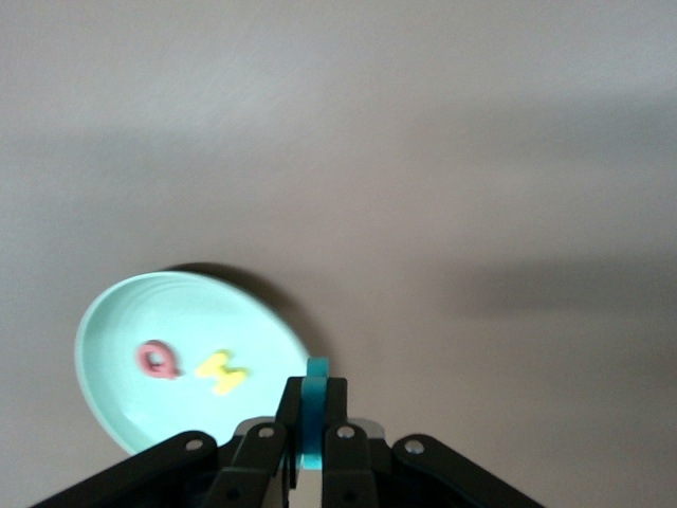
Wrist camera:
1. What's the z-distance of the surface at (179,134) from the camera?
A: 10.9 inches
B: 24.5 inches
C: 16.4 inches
A
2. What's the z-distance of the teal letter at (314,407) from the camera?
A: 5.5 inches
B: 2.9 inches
A
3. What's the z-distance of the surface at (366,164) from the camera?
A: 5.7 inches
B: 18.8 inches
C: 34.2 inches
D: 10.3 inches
D
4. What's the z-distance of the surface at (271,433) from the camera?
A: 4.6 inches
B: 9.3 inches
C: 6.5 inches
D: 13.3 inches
A
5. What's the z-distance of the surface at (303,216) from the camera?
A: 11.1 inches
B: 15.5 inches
A
